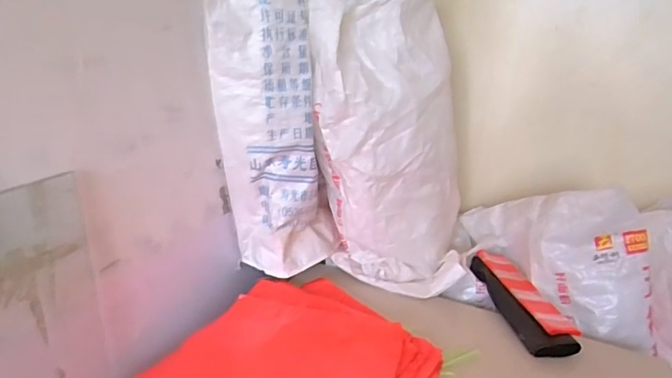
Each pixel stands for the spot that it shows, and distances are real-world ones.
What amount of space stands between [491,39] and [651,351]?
797 millimetres

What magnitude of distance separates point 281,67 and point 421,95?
27.5 centimetres

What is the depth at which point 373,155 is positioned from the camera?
3.043 feet

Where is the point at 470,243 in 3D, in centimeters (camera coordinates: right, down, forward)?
(36.3, 14.6, 125.9)

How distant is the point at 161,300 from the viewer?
0.874 m

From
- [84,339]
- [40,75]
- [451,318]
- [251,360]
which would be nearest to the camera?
[40,75]

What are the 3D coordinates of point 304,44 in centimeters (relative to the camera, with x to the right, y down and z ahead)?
(-5.6, -26.6, 87.4)

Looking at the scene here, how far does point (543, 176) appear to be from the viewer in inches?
49.59

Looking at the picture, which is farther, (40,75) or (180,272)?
(180,272)

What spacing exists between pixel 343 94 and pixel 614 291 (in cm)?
69.8

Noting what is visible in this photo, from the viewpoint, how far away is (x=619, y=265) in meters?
0.965

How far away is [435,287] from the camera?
102.1 cm

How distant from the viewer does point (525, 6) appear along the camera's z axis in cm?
107.5

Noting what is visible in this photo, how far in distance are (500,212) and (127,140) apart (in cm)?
84.7

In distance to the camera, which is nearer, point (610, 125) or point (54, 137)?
point (54, 137)

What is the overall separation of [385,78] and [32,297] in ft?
2.157

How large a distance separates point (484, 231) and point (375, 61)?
21.72 inches

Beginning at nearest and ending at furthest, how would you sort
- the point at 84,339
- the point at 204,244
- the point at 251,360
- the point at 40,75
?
the point at 40,75 < the point at 84,339 < the point at 251,360 < the point at 204,244

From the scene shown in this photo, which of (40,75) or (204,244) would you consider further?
(204,244)

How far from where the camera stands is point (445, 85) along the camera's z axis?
0.997 meters

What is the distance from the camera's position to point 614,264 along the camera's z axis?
3.162 feet

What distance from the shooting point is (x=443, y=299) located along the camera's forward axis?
1.073m

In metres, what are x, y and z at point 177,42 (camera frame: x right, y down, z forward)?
(-0.254, -0.236, 0.779)
